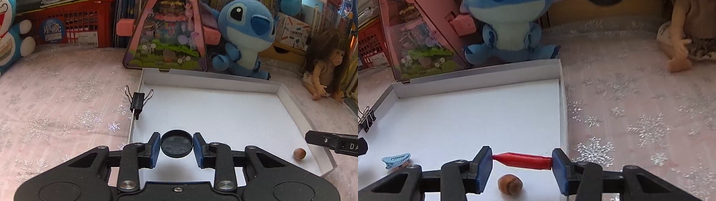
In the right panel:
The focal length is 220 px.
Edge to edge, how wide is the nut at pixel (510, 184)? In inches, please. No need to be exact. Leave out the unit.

1

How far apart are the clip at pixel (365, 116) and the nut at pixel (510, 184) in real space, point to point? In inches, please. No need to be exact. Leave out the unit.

11

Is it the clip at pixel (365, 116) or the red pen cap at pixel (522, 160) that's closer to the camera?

red pen cap

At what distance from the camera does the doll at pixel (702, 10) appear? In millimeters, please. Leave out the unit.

248

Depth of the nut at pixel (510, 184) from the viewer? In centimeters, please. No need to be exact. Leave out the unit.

18

